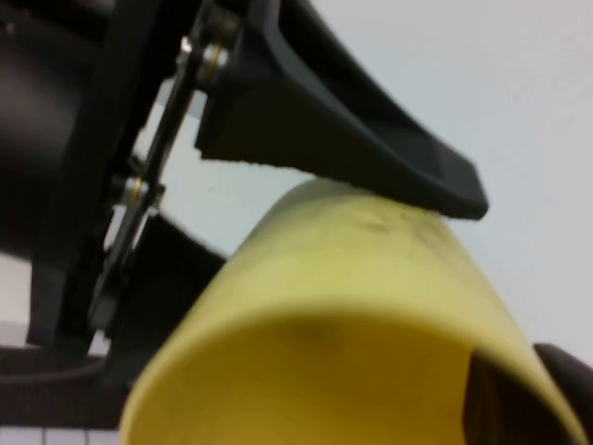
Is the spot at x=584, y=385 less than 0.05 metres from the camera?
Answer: No.
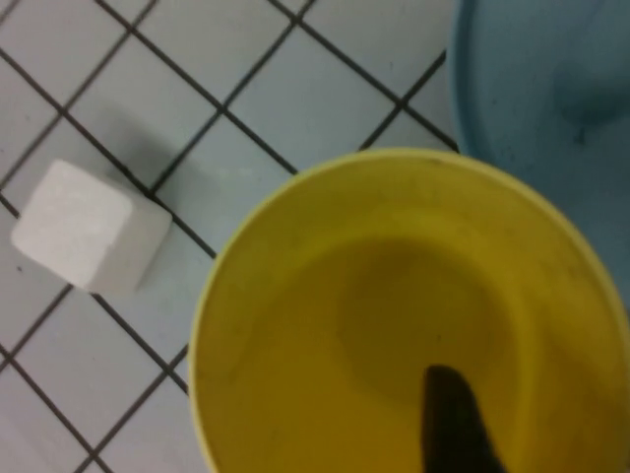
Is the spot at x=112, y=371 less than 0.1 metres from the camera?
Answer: No.
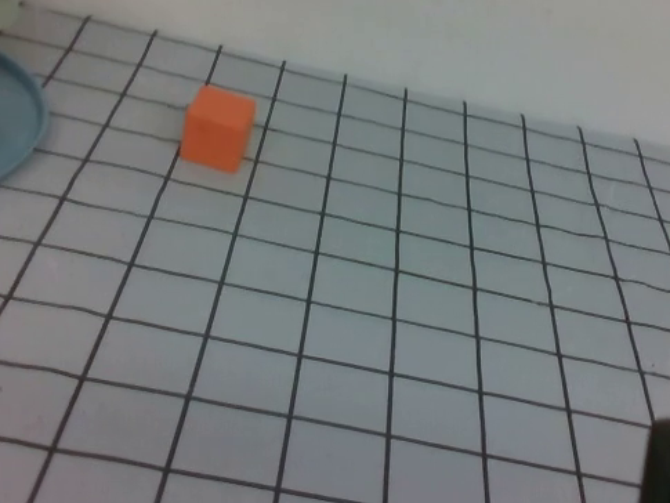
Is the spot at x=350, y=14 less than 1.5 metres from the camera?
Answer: Yes.
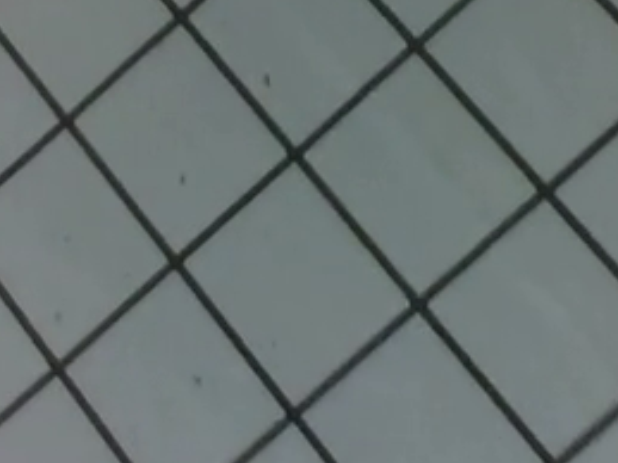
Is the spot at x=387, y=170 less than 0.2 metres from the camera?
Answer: No.
